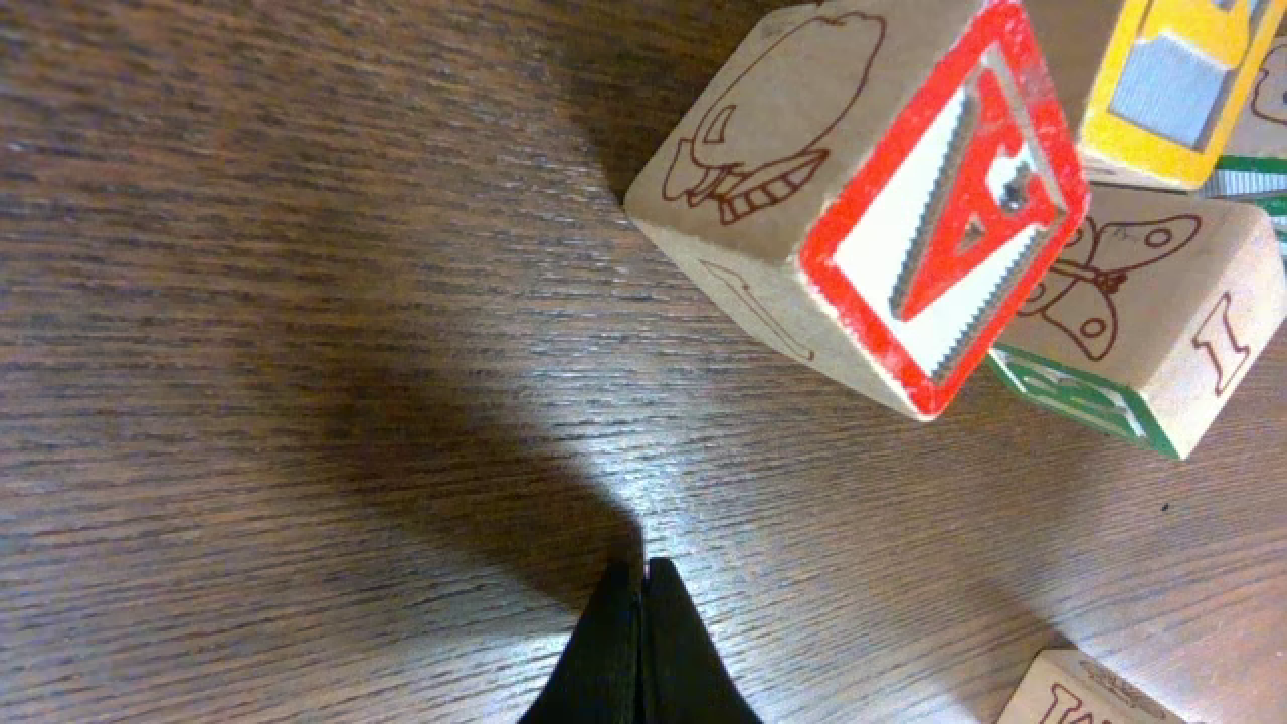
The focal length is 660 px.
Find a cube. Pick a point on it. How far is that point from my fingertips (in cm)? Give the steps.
Where the fingertips would meet: pixel (638, 595), depth ≈ 9.5 cm
Cube: pixel (855, 194), depth ≈ 5.2 cm
Forward = object depth - fingertip depth = 5.2 - 9.5 = -4.3 cm
Right of the fingertips ≈ 1.8 cm
Down from the fingertips ≈ -4.7 cm
Total distance = √(forward² + right² + down²) = √((-4.3)² + 1.8² + (-4.7)²) = 6.6 cm
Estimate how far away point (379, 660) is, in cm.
8.2
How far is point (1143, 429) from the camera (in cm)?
10.0
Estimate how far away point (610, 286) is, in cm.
8.0
